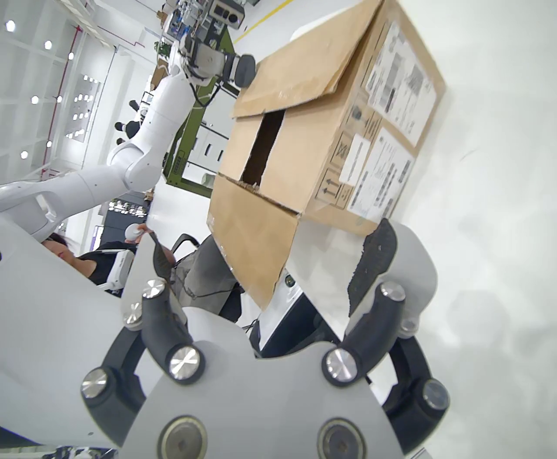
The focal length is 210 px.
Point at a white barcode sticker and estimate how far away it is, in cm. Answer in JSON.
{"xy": [387, 167], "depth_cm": 25.9}
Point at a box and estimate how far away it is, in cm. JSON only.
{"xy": [333, 117], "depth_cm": 20.3}
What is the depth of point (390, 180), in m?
0.27
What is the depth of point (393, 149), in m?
0.25
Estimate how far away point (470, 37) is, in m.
0.24
